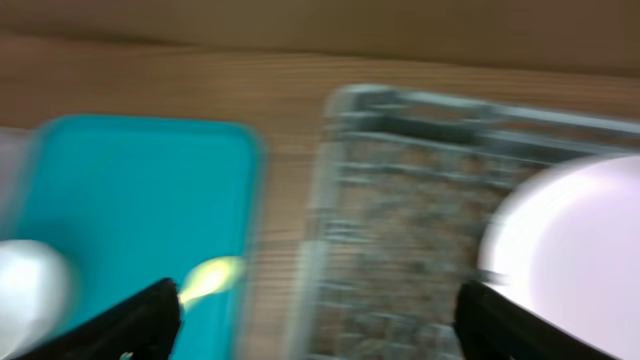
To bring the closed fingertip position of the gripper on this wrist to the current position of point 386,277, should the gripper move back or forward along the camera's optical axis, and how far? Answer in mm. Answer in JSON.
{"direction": "forward", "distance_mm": 261}

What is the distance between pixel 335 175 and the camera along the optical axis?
1.158 ft

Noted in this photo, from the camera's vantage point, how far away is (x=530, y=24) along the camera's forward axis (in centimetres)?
38.2

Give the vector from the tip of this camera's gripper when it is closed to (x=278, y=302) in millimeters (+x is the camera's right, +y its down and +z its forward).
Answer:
(-43, 105, 270)

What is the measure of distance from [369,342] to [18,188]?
489mm

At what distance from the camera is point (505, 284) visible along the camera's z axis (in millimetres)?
315

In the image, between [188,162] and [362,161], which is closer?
[362,161]

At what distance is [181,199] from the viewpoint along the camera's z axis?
0.411 m

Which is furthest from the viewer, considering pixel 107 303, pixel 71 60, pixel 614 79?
pixel 71 60

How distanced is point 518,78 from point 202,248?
46.1 cm

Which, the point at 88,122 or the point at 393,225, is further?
the point at 88,122

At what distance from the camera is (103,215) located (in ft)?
1.354

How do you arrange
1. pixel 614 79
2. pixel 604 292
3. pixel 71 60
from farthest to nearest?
pixel 71 60, pixel 614 79, pixel 604 292

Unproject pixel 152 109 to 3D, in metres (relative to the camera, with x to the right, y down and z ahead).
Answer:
(-0.233, -0.098, 0.456)

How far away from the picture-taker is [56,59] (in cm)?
49.9

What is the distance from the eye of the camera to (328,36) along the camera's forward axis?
444mm

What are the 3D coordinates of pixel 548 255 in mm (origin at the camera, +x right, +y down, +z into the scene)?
(231, 77, 321)

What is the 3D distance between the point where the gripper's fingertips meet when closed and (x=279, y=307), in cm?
29.2

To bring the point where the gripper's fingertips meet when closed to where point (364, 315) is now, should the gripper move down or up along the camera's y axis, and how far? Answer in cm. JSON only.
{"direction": "down", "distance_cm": 11.1}

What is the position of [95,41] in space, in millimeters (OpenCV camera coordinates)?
(-348, -215, 505)

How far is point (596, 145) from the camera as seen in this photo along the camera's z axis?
33.1 centimetres

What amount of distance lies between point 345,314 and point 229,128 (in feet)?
0.898

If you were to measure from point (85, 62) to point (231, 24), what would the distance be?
245 millimetres

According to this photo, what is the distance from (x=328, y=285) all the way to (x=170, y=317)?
28.4 cm

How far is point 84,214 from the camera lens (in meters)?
0.415

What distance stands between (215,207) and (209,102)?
15.3 cm

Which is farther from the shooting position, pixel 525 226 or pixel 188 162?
pixel 188 162
